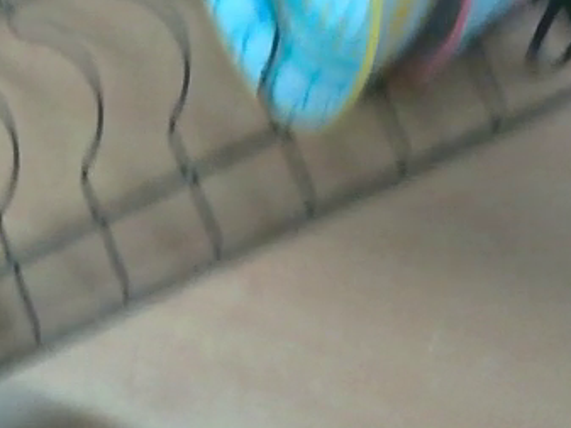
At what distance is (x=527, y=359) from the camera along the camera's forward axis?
25.5cm

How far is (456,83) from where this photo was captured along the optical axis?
10.54 inches

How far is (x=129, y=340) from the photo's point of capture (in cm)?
24.9

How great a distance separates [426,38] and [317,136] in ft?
0.238

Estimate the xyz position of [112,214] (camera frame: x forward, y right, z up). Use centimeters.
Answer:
(25.5, -6.7, 0.0)

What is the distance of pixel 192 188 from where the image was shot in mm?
258

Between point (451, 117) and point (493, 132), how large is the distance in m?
0.017

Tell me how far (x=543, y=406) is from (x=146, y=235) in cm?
16.1

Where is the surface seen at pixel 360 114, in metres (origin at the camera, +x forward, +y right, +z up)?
(0.265, 0.028, 0.037)

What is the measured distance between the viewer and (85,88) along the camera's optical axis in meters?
0.262

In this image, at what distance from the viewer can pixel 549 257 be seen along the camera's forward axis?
260mm

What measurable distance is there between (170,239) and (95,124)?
2.15 inches

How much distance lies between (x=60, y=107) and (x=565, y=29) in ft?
0.637

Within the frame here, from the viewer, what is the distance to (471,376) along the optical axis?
253 millimetres

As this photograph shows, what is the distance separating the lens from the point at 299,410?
0.813ft

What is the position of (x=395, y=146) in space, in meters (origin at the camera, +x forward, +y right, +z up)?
(0.264, 0.041, 0.025)

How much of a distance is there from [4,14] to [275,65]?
0.376 ft

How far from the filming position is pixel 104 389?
9.67 inches
